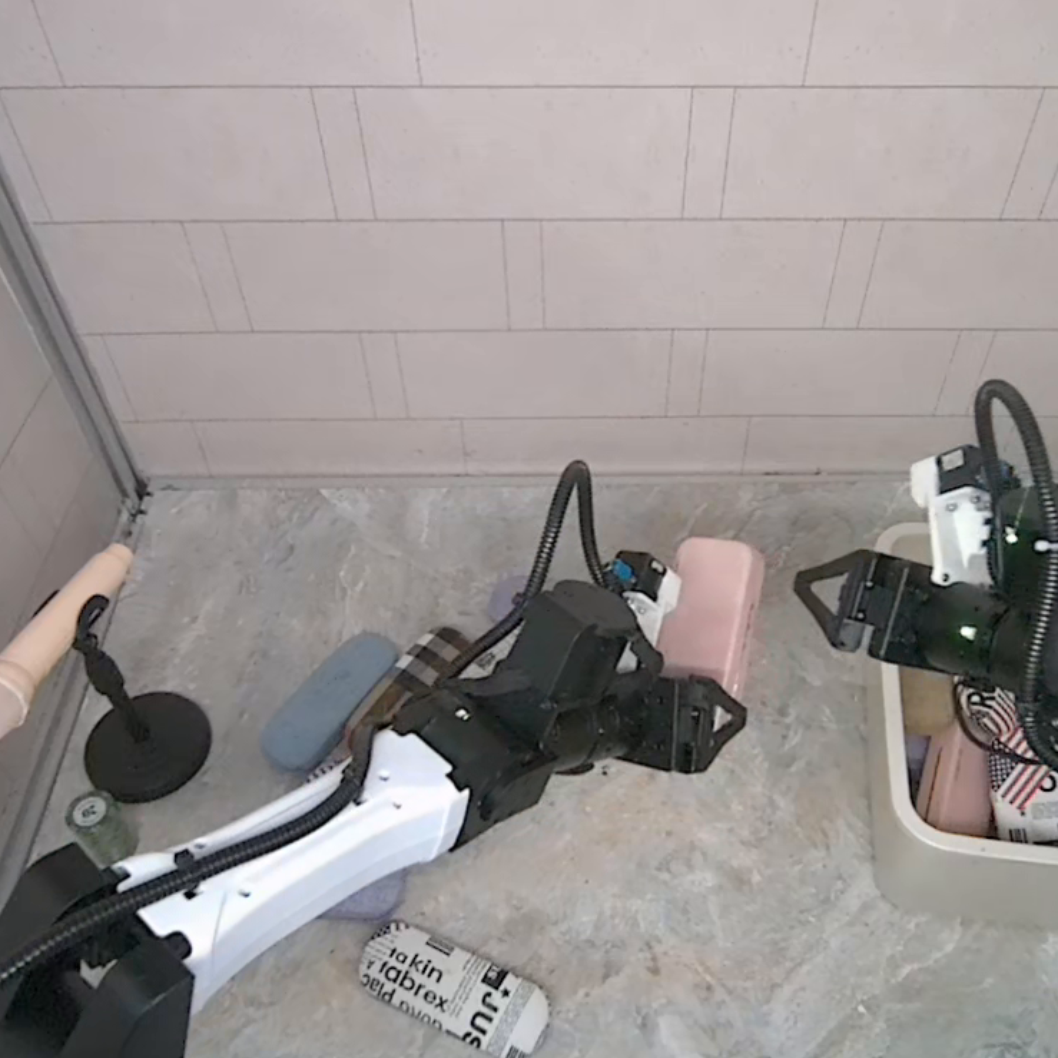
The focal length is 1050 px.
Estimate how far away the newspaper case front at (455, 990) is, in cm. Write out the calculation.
Physical span ~ 16.1 cm
Opposite edges: (366, 941), (544, 1039)
Span in the image = sqrt((544 - 366)**2 + (1039 - 941)**2) = 203 px
Depth = focal length * physical span / span in the image = 1050 * 16.1 / 203 = 83.3 cm
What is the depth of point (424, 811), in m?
0.548
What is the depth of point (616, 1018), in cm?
84.2
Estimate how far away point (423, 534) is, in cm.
117.7
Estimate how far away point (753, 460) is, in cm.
125.6
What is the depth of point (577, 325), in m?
1.109
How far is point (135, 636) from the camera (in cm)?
107.8
